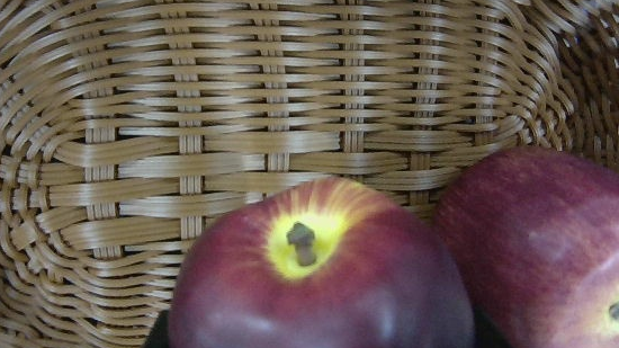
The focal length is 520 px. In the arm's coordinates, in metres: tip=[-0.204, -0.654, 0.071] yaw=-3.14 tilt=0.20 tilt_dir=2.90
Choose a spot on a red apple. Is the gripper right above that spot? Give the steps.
Red apple: at (348, 314)
Going straight down, the gripper lands at: (278, 250)
Error right in the picture ≈ -0.004 m
Error up in the picture ≈ 0.026 m, after correcting for the viewing angle (in raw pixels, the point is below the landing spot)
Picture right, in the arm's axes = (cos(yaw), sin(yaw)) = (cos(-3.14), sin(-3.14)) = (-1.000, -0.002)
Picture up, in the arm's axes = (-sin(yaw), cos(yaw)) = (0.002, -1.000)
Move = error right × picture right + error up × picture up = -0.004 × (-1.000, -0.002) + 0.026 × (0.002, -1.000) = (0.004, -0.026) m
Goal = tip + move = (-0.204, -0.654) + (0.004, -0.026) = (-0.200, -0.680) m
Distance to move = √(0.004² + (-0.026)²) = 0.026 m
Lined up (within 0.02 m)? 0.026 ≥ 0.02, so no
